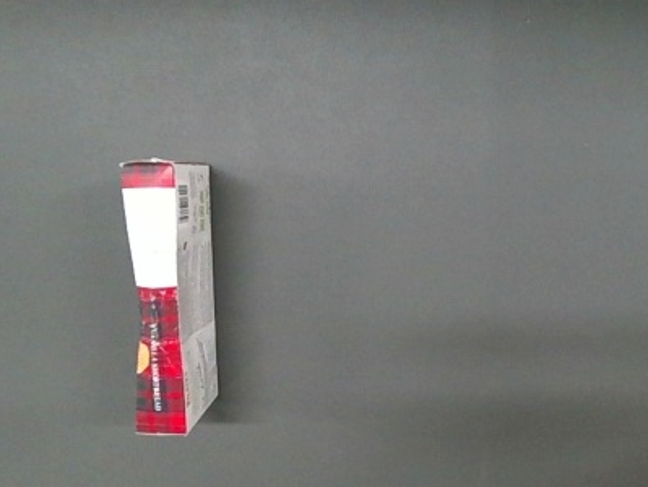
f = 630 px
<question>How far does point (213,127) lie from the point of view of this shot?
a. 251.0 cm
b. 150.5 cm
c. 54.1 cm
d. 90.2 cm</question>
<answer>c</answer>
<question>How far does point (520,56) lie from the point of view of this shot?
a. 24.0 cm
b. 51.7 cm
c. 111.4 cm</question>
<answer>b</answer>
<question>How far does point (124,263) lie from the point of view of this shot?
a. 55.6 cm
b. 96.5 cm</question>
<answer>a</answer>
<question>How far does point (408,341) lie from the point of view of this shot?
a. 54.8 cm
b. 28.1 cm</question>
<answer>a</answer>
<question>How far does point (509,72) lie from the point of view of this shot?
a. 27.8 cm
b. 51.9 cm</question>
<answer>b</answer>
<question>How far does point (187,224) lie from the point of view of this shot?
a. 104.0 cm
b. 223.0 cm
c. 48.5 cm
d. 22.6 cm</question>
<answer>c</answer>
